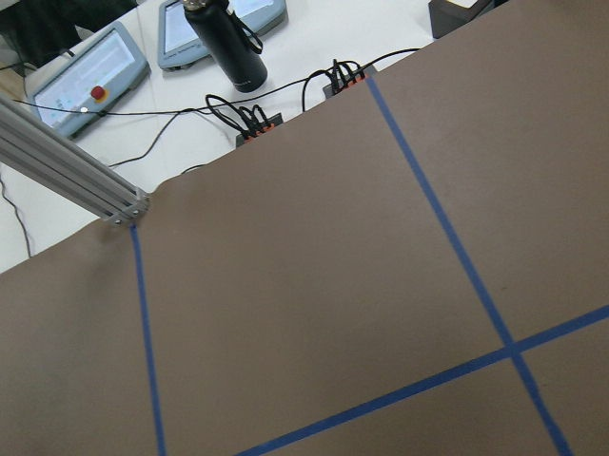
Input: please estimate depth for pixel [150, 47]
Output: around 101.3 cm
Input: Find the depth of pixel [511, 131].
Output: around 50.8 cm
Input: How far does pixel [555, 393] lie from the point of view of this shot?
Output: around 39.5 cm
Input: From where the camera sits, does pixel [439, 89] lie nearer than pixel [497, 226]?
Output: nope
